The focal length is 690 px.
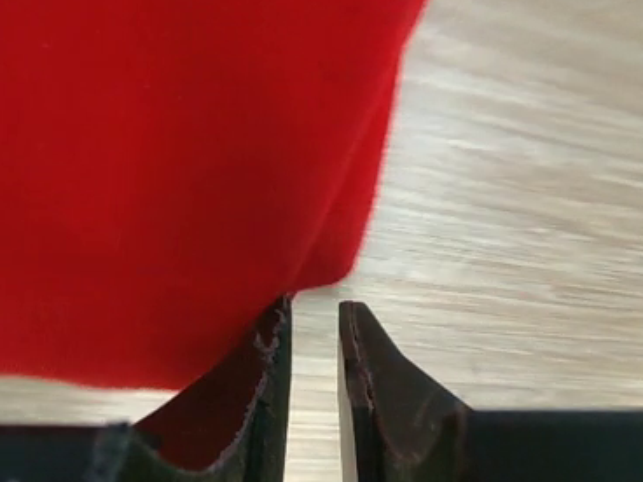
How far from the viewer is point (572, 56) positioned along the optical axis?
139mm

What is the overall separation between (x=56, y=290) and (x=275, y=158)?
0.051 metres

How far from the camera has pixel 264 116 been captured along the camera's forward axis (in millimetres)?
127

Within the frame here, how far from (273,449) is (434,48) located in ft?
0.263

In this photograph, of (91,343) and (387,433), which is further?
(91,343)

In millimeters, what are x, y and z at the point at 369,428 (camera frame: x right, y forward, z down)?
(6, 80, 22)

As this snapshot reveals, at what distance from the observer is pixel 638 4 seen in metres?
0.136

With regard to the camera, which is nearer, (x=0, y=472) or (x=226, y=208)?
(x=0, y=472)

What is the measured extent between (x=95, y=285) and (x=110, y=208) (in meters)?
0.018

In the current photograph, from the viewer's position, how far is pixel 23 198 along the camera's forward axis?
125mm

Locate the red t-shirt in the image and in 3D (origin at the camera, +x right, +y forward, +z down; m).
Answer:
[86, 63], at (-0.039, 0.115, -0.030)

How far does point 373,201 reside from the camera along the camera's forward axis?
145 millimetres

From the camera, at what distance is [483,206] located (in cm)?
15.3

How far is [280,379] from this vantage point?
0.111m

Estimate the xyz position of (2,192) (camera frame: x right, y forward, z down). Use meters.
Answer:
(-0.057, 0.123, -0.009)

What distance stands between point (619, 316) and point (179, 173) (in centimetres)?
12.4

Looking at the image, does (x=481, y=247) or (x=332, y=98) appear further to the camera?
(x=481, y=247)

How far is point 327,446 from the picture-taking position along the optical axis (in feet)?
0.602
